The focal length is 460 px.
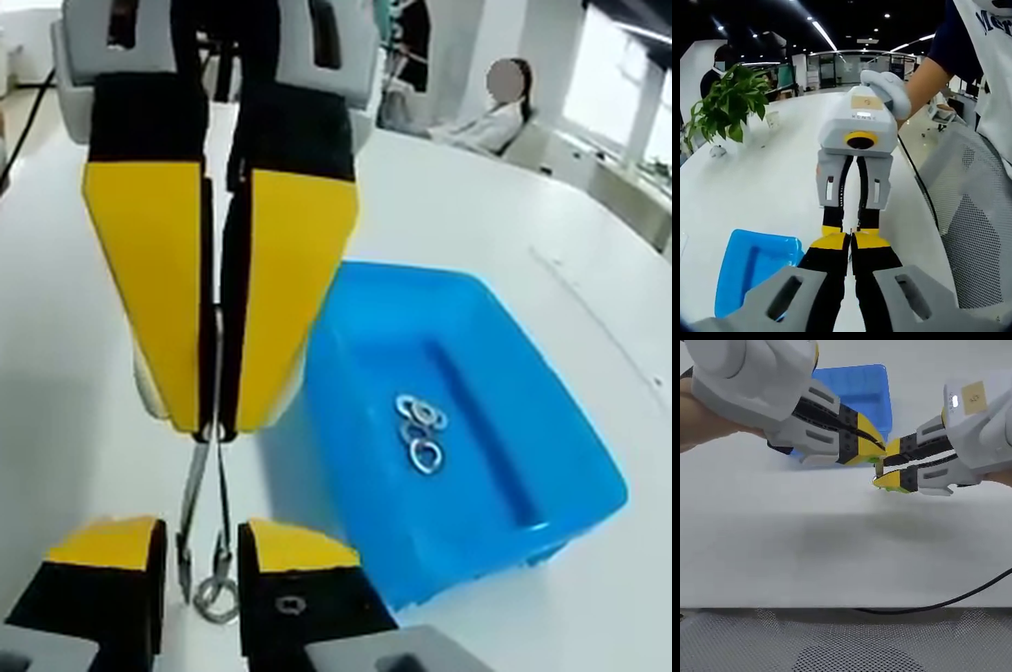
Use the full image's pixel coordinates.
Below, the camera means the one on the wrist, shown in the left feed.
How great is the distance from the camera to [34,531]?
13.4 centimetres

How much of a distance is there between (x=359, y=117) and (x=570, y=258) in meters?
0.57

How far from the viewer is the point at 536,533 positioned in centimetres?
14.3

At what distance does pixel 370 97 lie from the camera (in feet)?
0.30

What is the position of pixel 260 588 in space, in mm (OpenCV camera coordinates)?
(-11, 48, 77)

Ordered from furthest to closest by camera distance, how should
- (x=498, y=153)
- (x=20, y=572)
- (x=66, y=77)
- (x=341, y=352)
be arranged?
(x=498, y=153)
(x=341, y=352)
(x=20, y=572)
(x=66, y=77)

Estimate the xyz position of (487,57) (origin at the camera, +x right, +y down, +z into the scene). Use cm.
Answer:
(156.9, -245.0, 355.3)

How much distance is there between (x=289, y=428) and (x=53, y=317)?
0.14 metres

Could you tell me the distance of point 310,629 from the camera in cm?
6.6

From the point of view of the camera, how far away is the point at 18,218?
290 millimetres

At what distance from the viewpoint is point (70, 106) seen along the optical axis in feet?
0.24

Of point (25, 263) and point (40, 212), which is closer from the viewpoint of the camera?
point (25, 263)

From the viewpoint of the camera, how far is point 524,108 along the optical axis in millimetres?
2046

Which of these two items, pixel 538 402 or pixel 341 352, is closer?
pixel 341 352

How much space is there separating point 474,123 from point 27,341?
2403 mm

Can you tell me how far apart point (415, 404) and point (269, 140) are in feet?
0.62

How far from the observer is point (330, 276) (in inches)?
3.25
